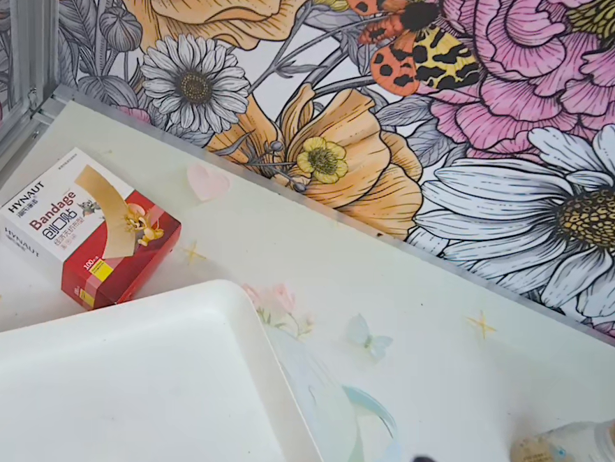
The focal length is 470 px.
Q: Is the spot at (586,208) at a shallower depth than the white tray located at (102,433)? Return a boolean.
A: False
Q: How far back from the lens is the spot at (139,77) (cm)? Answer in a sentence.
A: It's about 53.0 centimetres away.
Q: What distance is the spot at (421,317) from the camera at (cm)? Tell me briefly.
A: Maybe 55.6 centimetres.
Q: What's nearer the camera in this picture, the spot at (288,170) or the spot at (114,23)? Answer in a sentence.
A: The spot at (114,23) sits closer.
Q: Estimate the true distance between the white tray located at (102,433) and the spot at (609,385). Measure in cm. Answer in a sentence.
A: That's roughly 54.5 centimetres.
